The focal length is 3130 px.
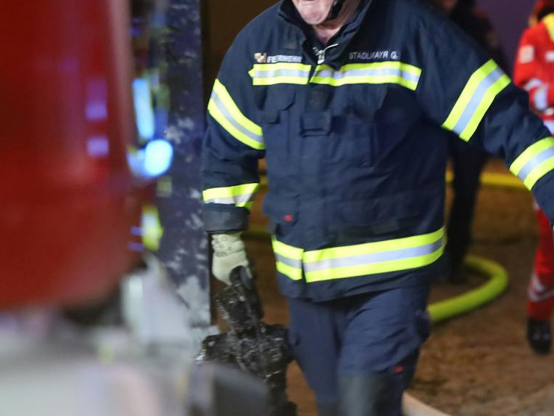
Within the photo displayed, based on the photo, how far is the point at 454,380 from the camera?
12.9 m

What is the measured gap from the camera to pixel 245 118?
792 centimetres

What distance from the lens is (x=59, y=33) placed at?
3442 millimetres

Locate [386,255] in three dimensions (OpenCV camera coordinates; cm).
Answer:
(26, 11, 736)

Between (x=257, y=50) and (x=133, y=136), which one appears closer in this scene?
(x=133, y=136)

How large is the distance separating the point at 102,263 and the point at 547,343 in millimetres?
10171

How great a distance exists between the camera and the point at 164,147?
13.9 ft

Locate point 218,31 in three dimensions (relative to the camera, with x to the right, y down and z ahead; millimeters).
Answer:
(-638, -1926, 34232)

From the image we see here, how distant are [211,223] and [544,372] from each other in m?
5.11

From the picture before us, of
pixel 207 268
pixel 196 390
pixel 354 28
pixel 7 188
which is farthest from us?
pixel 207 268

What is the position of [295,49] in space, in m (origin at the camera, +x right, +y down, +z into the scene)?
(0.04, -0.38, 7.53)

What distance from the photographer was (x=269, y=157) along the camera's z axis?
7.64m

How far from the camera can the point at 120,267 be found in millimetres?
3665

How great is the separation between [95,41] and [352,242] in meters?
3.88

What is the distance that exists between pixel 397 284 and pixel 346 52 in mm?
561

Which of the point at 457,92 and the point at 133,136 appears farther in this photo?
the point at 457,92

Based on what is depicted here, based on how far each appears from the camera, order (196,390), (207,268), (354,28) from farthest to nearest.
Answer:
(207,268)
(354,28)
(196,390)

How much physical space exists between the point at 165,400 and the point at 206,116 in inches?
305

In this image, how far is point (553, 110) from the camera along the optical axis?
42.4 ft

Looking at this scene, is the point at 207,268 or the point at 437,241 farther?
the point at 207,268

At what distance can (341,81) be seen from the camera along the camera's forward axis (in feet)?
24.2

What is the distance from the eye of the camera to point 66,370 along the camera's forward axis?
3543 mm

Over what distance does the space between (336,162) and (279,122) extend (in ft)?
0.81
